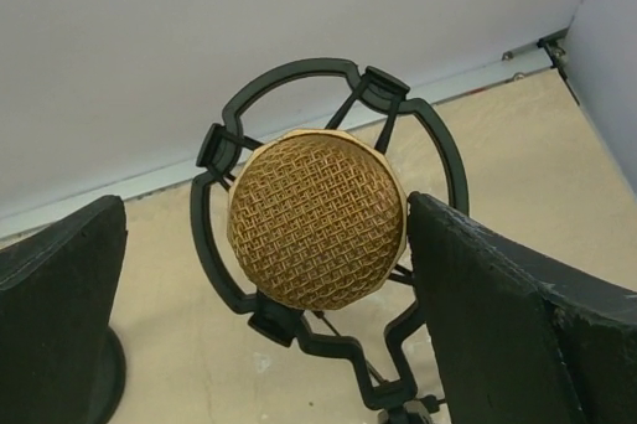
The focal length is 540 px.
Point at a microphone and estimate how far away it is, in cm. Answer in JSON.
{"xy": [317, 202], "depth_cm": 13.2}
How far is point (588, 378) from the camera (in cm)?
6.9
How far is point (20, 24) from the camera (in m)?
0.346
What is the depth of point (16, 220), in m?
0.568
